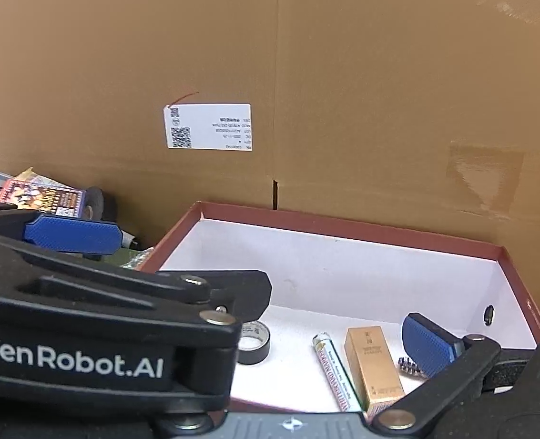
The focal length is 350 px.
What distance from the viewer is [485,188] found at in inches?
10.02

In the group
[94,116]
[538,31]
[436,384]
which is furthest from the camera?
[94,116]

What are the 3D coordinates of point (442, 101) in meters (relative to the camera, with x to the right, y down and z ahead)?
(0.126, -0.089, 0.231)

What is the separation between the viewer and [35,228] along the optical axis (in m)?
0.138

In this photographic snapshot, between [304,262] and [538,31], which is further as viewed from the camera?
[304,262]

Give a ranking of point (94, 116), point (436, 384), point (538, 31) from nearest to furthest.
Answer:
point (436, 384)
point (538, 31)
point (94, 116)

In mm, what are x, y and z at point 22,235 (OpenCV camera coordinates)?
(-110, 6, 129)

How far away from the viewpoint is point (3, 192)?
10.60 inches

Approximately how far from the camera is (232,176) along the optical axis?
0.994 feet

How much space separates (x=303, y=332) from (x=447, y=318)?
0.477 ft

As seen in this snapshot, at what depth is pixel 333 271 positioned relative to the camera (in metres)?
0.318

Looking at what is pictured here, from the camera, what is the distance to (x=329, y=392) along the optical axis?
0.260 meters

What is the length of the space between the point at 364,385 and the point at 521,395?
0.212 m

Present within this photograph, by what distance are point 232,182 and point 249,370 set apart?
0.161 metres

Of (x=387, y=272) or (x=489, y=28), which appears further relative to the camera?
(x=387, y=272)

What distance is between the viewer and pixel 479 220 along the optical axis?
26.9cm

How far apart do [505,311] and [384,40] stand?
0.234 m

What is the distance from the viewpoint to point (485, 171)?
0.248 metres

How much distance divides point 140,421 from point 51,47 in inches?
14.31

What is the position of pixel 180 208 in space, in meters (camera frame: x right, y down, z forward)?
(-0.085, -0.011, 0.331)

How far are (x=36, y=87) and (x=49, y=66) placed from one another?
0.107 feet

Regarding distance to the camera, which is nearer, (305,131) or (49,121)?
(305,131)

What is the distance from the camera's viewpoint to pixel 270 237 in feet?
1.040
